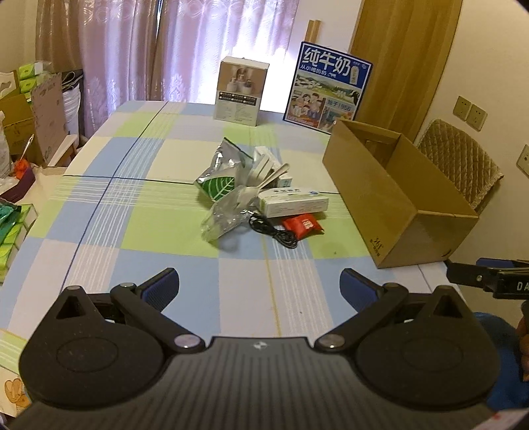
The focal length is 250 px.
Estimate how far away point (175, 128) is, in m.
0.61
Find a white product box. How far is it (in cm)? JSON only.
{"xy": [240, 91], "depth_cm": 62.7}
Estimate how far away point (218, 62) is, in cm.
134.6
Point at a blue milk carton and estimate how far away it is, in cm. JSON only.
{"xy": [327, 88], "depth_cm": 67.2}
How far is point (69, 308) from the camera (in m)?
0.07
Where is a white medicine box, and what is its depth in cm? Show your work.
Pixel: (294, 202)
Endpoints: (256, 205), (326, 196)
Size in pixels = √((326 − 256)² + (205 − 196)²) = 71 px
True size ≈ 12.6 cm
Distance = focal length × true size / size in pixels = 250 × 12.6 / 71 = 44.4 cm
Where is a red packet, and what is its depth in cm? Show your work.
Pixel: (304, 225)
Endpoints: (298, 215), (305, 237)
Size in pixels = √((305 − 298)² + (237 − 215)²) = 23 px
True size ≈ 3.8 cm
Distance = focal length × true size / size in pixels = 250 × 3.8 / 23 = 41.3 cm
